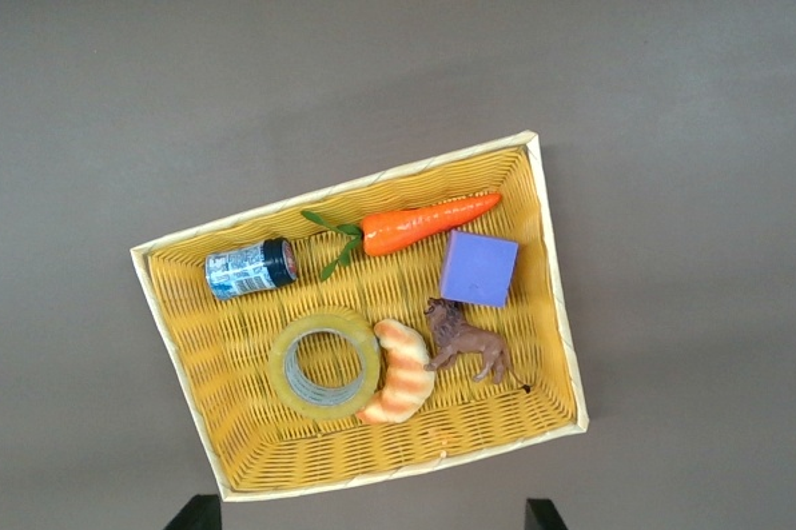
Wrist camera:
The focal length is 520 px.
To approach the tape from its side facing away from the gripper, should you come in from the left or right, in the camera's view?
left
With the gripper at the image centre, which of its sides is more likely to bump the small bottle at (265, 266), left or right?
left
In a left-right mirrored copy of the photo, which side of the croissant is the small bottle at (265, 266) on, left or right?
right
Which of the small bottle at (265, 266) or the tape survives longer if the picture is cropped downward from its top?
the tape
